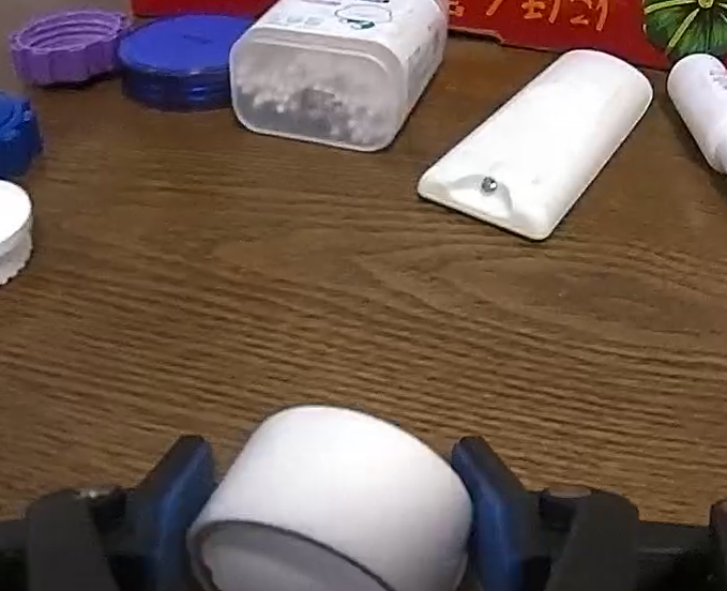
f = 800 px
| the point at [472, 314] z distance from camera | 220 mm |
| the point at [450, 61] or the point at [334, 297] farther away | the point at [450, 61] |
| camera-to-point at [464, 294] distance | 226 mm |
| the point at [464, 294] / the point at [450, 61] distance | 168 mm |
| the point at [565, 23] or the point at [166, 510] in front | the point at [166, 510] |
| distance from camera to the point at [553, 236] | 252 mm |
